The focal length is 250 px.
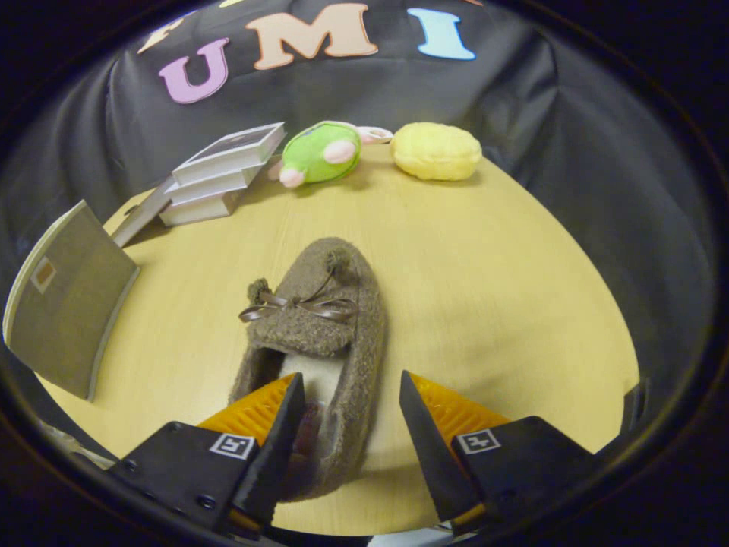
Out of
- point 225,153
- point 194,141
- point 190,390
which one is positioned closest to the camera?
point 190,390

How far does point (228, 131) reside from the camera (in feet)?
1.971

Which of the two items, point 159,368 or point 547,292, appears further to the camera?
point 547,292

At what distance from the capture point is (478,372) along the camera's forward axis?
175 mm

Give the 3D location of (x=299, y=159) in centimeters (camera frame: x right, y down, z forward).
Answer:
(-10.3, -21.3, 35.7)

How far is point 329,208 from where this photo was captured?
0.355 m

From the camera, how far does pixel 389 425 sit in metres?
0.149

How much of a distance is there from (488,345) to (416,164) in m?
0.342

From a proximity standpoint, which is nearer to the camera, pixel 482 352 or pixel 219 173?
pixel 482 352

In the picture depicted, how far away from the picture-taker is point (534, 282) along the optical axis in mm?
239

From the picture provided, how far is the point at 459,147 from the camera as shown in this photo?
347 mm

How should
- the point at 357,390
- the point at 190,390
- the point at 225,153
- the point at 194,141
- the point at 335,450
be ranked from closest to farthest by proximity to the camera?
the point at 335,450 < the point at 357,390 < the point at 190,390 < the point at 225,153 < the point at 194,141

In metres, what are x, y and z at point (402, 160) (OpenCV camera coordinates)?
(0.068, -0.226, 0.391)

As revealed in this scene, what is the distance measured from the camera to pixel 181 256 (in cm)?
30.2

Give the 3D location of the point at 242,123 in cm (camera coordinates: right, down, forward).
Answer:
(-38.0, -55.9, 58.6)

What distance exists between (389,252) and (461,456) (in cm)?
24.4

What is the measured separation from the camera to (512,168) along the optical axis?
25.44 inches

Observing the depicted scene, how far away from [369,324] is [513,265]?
0.659 ft

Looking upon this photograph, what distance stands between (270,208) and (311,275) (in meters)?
0.238

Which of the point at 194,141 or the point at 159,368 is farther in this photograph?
the point at 194,141

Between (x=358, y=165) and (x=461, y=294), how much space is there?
0.370 meters

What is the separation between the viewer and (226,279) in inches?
10.33

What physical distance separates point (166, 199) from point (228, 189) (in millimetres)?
150
